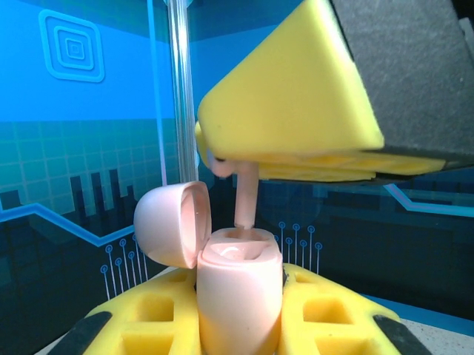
Q1. Set the gripper width for the lid at (x=172, y=220): how wide is it in centimetres? Number only.
A1. 2

